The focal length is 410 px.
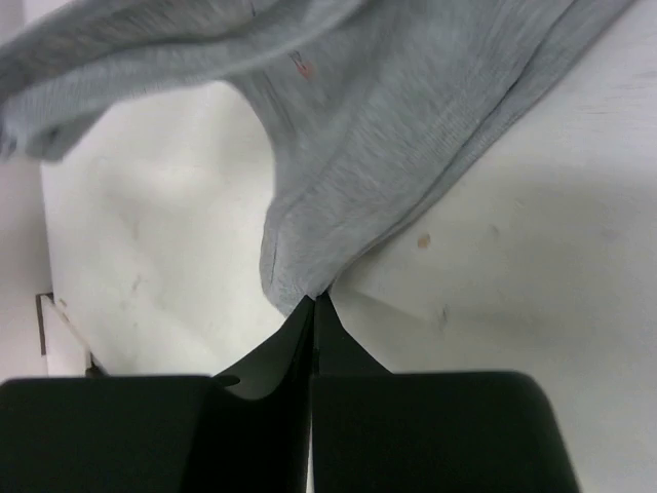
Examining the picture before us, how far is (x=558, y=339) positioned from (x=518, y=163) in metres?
0.05

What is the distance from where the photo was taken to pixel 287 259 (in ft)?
0.57

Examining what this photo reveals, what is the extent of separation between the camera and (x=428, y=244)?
13.3 centimetres

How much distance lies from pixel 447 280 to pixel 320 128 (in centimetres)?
7.7

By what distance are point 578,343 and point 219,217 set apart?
0.581 ft

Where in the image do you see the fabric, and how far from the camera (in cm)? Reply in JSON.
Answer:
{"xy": [411, 123], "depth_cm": 13.0}

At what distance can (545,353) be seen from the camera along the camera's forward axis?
0.11 metres

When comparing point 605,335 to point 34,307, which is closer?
point 605,335

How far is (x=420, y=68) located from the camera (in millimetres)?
125

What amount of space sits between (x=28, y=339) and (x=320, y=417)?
27.63 inches

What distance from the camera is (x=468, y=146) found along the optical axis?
11.9 centimetres

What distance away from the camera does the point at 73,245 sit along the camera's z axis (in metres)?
0.43

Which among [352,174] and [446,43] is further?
[352,174]

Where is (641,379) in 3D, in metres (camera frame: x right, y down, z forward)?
(0.077, 0.032, 0.098)

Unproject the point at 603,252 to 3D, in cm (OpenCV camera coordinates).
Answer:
(6.8, 0.0, 10.0)

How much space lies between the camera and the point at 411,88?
12.8cm

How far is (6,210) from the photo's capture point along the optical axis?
524 mm
